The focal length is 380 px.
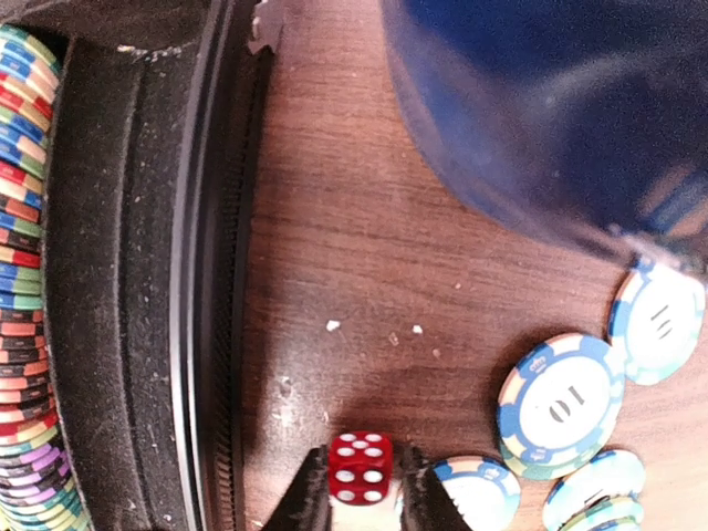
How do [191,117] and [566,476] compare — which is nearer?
[191,117]

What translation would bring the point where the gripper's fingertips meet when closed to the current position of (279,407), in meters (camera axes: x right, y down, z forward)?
(-0.024, -0.014, 0.007)

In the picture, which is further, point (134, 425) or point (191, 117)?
point (134, 425)

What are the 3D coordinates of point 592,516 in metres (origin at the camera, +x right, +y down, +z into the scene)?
(0.078, 0.084, 0.088)

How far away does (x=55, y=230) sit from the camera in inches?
2.91

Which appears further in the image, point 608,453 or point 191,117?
point 608,453

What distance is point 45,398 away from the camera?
7.5 centimetres

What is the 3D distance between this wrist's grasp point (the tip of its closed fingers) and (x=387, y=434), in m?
0.01

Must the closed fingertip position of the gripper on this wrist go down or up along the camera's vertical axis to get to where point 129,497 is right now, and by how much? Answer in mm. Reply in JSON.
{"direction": "down", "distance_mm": 26}

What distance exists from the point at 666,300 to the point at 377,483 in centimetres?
9.7

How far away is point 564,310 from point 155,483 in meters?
0.14

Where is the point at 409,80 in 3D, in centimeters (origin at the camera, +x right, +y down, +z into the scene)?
(1.3, -4.5, 8.5)

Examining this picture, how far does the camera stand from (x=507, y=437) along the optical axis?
0.295ft

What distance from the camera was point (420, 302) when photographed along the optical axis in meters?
0.09

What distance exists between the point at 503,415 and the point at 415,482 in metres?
0.03

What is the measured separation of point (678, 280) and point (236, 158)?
12.8cm

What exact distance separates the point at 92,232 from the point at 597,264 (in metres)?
0.14

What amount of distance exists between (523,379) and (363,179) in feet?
0.22

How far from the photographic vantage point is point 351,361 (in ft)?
0.32

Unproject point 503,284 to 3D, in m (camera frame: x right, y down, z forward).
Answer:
(0.037, 0.006, 0.091)

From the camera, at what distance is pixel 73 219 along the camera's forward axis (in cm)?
7.8

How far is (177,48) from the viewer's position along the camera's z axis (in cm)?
7.8

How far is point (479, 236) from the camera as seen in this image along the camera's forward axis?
90 mm

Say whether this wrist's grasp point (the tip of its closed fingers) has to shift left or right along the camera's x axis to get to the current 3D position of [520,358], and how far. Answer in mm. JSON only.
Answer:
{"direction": "right", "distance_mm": 42}

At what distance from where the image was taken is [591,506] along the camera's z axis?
9.3 centimetres
